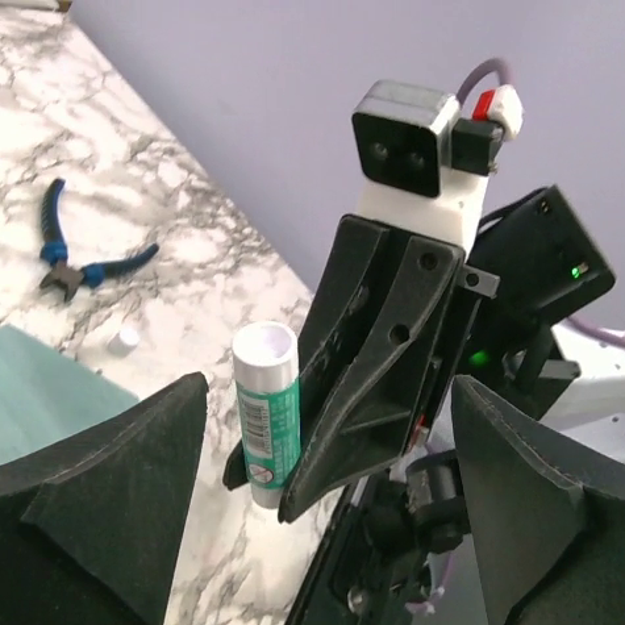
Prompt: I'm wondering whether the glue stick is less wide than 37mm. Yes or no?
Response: yes

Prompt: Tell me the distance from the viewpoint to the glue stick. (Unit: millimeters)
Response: roughly 150mm

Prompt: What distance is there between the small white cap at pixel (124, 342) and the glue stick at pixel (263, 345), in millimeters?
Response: roughly 371mm

